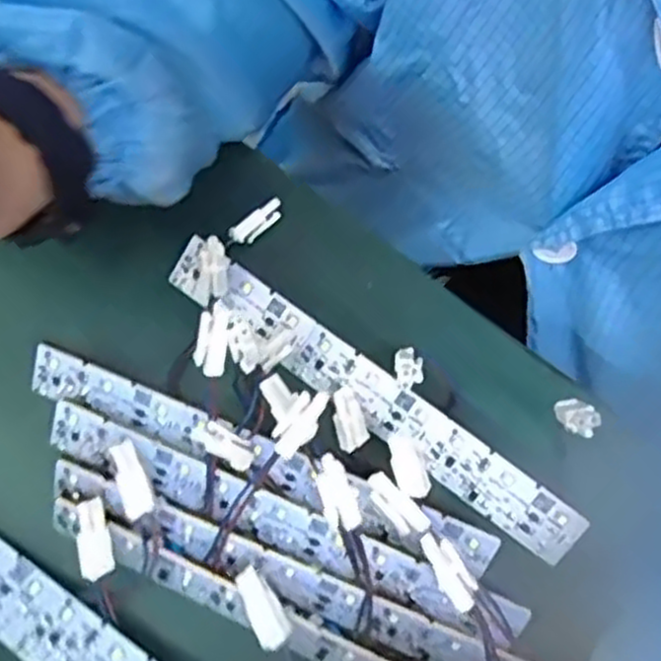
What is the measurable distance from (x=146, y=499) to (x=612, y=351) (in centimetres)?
22.3

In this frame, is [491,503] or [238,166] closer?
[491,503]

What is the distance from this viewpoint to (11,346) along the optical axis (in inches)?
13.05

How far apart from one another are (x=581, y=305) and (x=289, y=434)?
0.597 feet

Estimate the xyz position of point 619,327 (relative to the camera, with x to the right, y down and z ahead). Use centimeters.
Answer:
(13.6, -0.2, 37.0)

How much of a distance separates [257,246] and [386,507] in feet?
0.409

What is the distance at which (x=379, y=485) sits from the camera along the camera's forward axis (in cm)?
28.8

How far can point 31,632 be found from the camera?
10.82 inches

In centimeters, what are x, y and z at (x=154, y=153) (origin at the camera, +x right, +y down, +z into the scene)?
(-6.5, -6.5, 27.8)

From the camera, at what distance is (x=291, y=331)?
0.320 meters

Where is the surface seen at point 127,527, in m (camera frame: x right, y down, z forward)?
(-0.075, 0.072, 0.293)

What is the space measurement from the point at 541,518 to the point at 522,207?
148 millimetres

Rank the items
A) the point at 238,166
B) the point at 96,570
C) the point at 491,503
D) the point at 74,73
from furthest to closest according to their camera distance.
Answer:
the point at 238,166, the point at 491,503, the point at 96,570, the point at 74,73

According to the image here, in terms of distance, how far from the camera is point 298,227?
345mm

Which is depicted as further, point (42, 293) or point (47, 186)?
point (42, 293)

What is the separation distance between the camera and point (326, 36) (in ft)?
1.225

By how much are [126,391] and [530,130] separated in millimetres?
210

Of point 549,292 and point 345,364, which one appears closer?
point 345,364

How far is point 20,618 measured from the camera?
0.278 metres

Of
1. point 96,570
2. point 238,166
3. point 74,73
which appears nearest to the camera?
point 74,73

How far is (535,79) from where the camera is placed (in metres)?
0.331

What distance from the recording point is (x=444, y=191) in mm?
429

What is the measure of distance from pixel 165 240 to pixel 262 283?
0.057 metres
